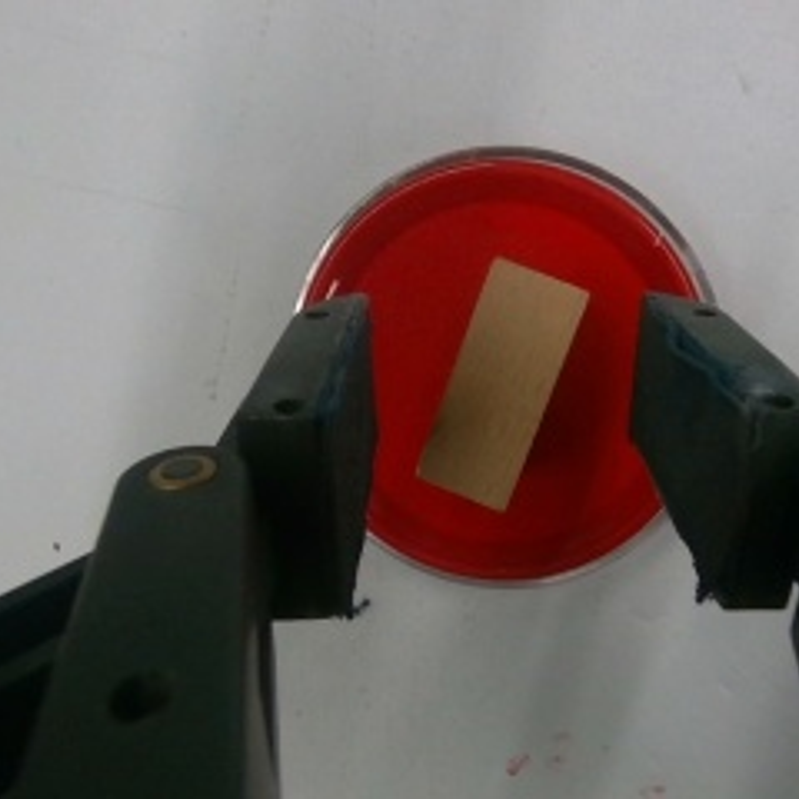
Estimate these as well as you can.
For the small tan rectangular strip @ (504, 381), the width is 15 mm.
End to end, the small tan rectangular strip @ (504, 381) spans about 35 mm.
